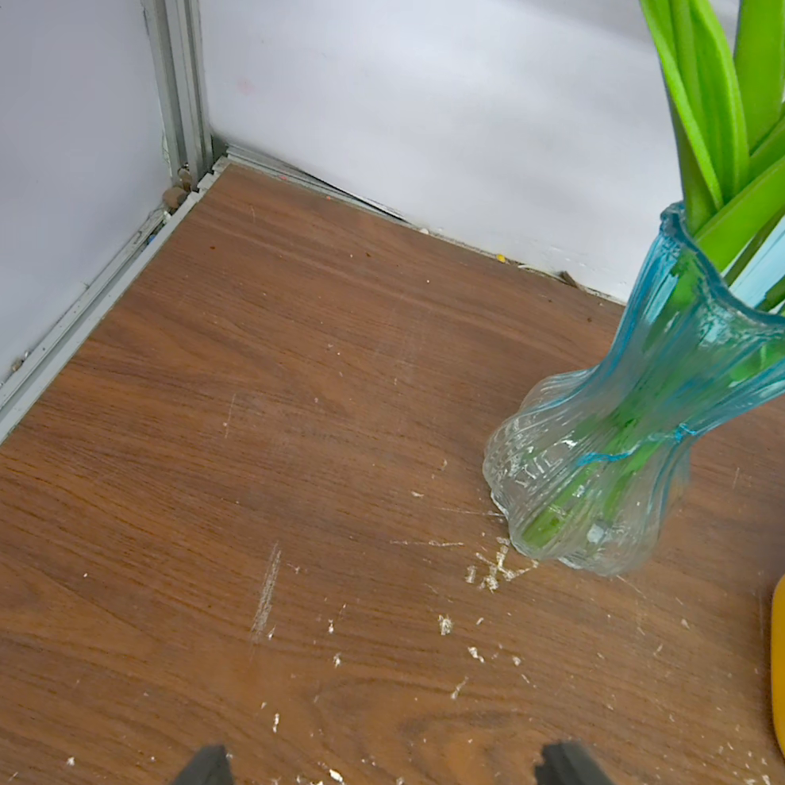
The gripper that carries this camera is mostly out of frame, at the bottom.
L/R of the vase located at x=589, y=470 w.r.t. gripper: Right
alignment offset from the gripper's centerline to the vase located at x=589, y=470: Right: 0.109 m; down: 0.038 m
